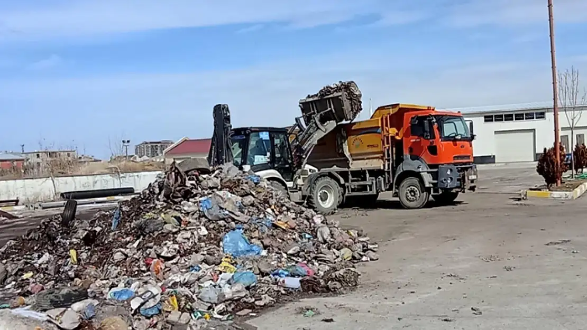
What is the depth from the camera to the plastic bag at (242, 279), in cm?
862.5
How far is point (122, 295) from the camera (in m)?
7.855
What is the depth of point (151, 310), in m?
7.422
